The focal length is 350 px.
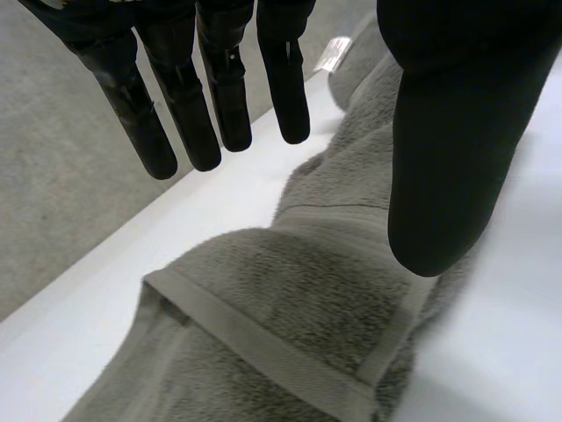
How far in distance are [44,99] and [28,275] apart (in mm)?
317

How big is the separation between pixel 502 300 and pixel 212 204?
0.43 metres

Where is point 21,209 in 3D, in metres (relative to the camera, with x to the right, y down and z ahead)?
(-0.460, -0.007, 0.604)

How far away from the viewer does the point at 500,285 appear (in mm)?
220

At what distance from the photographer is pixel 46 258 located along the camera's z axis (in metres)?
0.63

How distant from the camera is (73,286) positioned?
0.58 meters

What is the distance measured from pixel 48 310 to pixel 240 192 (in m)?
0.36

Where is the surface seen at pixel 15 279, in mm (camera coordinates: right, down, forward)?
(-475, 116, 608)

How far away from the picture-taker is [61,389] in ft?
1.18

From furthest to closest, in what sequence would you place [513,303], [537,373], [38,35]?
[38,35], [513,303], [537,373]

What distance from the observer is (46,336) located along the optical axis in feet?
1.56

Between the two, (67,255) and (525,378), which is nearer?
(525,378)

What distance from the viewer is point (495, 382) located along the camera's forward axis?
0.18 m

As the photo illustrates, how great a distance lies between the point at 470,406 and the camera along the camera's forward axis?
176 millimetres

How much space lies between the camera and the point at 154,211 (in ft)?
2.23

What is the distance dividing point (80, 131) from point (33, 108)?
7.8 cm

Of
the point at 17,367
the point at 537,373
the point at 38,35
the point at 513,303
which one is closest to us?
the point at 537,373

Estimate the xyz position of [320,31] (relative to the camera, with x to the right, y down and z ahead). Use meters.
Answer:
(0.107, -0.511, 0.959)

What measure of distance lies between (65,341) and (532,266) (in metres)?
0.51

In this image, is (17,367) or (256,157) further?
(256,157)

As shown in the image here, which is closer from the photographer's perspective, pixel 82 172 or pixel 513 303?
pixel 513 303

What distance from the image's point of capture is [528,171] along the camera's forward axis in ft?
0.95

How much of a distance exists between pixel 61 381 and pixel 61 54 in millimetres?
556
